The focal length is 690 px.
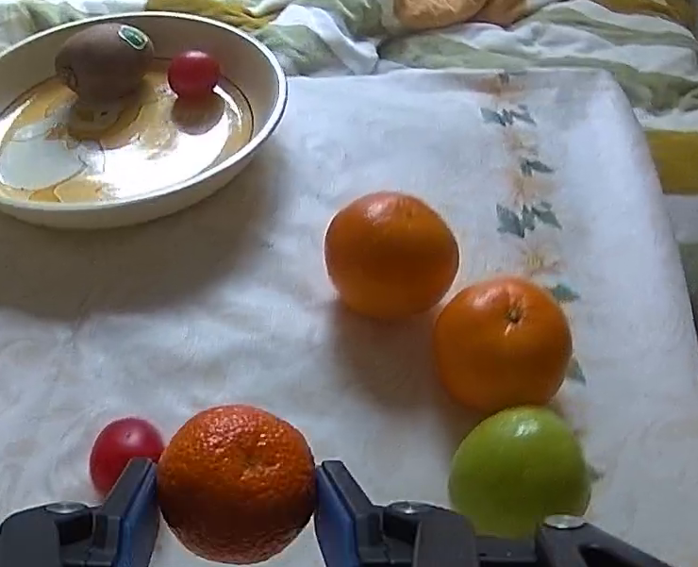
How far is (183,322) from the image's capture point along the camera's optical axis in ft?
0.992

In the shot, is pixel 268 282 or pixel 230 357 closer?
pixel 230 357

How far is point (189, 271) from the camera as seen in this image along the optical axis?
322 millimetres

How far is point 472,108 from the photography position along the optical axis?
1.432 feet

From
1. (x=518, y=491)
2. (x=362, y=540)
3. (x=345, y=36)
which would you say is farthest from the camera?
(x=345, y=36)

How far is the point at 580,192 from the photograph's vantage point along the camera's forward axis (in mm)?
385

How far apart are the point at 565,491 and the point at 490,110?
0.921ft

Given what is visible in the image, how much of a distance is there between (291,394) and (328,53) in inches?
20.87

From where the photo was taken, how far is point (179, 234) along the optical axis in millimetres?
338

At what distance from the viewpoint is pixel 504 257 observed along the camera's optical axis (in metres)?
0.348

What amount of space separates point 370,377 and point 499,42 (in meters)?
0.700

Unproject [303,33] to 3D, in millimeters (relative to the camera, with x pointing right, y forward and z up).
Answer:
(-42, 713, 264)

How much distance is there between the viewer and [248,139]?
0.378 metres

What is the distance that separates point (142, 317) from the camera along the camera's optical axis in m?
0.302

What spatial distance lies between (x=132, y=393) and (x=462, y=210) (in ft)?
0.634

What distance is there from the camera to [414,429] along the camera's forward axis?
278 mm

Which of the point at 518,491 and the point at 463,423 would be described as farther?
the point at 463,423

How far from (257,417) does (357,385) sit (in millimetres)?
160

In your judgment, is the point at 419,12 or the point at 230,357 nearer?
the point at 230,357

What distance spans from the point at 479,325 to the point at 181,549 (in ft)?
0.455

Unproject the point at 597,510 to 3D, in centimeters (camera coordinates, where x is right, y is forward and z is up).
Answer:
(10.1, 25.7, -8.7)

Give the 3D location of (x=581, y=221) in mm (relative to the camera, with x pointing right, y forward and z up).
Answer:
(127, 369, 34)

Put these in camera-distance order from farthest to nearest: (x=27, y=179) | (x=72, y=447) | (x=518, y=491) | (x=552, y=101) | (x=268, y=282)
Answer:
(x=552, y=101)
(x=27, y=179)
(x=268, y=282)
(x=72, y=447)
(x=518, y=491)
